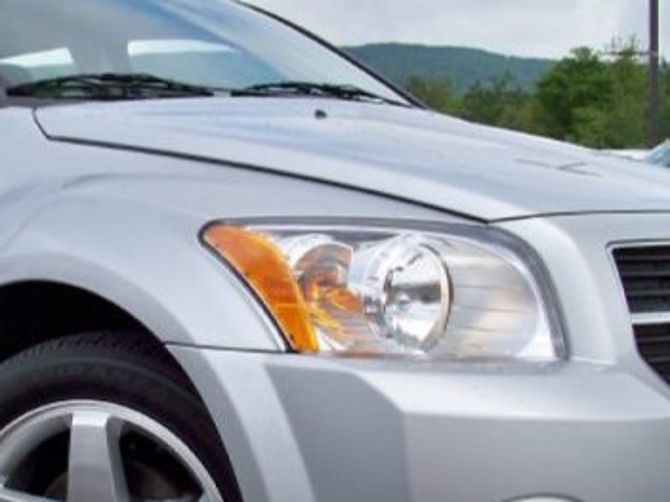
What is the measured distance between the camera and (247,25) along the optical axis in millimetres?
4238

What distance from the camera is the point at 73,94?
129 inches

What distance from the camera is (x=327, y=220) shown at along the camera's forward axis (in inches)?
101

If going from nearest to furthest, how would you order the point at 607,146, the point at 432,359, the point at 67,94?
the point at 432,359 → the point at 67,94 → the point at 607,146

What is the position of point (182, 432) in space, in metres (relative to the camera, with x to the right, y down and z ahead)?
(-0.27, 0.32, 2.57)

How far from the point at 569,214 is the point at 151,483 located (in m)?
0.90

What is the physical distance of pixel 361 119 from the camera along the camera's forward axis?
11.0ft

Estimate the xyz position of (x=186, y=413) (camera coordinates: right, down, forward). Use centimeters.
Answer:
(-26, 28, 255)

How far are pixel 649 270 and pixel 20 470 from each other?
1.24m

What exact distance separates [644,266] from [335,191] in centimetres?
56

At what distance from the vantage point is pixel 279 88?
376cm

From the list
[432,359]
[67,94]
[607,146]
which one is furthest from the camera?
[607,146]

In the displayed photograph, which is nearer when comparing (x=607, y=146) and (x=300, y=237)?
(x=300, y=237)

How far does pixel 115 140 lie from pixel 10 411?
573 millimetres

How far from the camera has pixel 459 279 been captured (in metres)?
2.52

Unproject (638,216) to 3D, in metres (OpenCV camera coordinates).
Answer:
(0.54, -0.06, 2.76)

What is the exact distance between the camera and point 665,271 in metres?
2.73

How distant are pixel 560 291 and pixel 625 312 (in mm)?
131

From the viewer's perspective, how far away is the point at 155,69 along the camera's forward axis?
3.60m

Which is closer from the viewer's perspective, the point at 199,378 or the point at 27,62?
the point at 199,378

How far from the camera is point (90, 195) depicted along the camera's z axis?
2.79 meters

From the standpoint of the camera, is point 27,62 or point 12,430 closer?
point 12,430

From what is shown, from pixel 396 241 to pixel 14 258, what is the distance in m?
0.78
